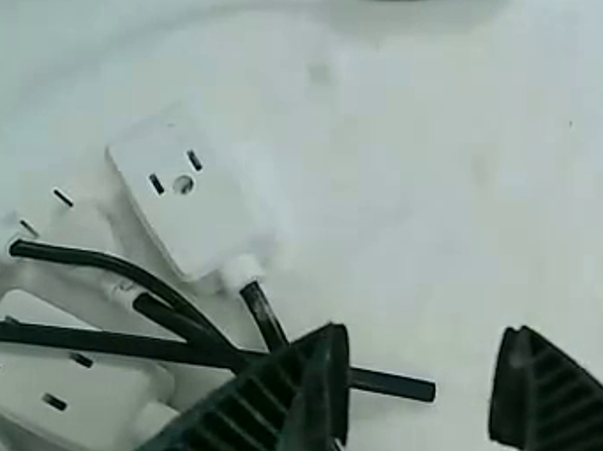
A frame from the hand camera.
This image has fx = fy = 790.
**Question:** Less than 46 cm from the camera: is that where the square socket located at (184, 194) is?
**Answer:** Yes.

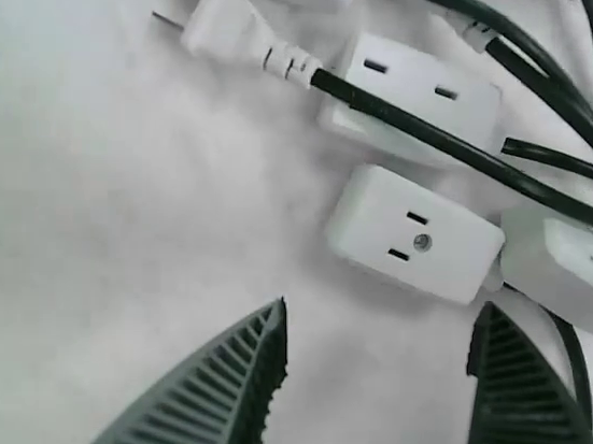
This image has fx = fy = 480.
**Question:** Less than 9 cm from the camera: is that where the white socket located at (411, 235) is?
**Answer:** No.

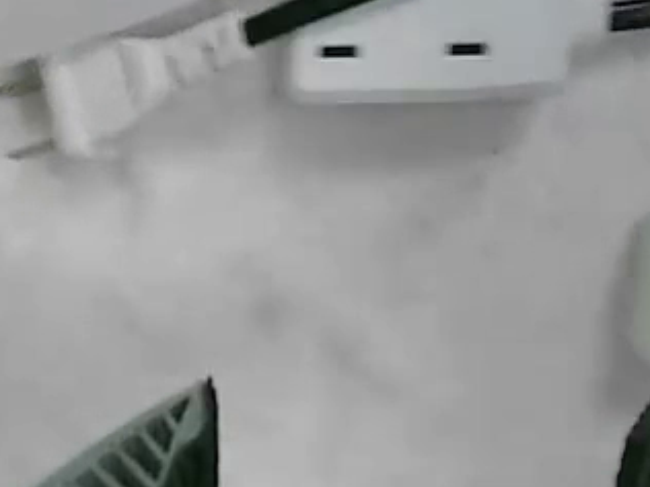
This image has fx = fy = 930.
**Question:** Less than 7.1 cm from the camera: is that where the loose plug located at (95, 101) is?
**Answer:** No.

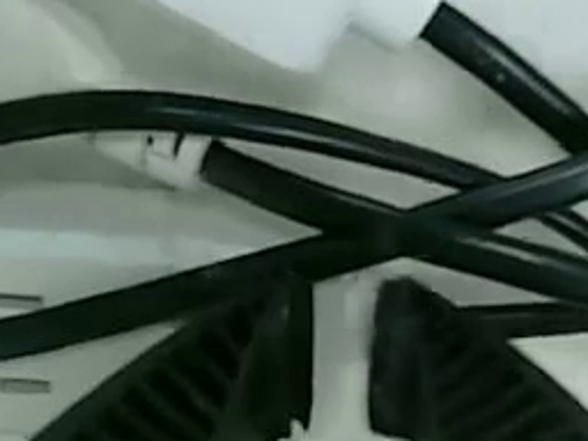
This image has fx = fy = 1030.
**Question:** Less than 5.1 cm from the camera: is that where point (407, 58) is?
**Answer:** No.

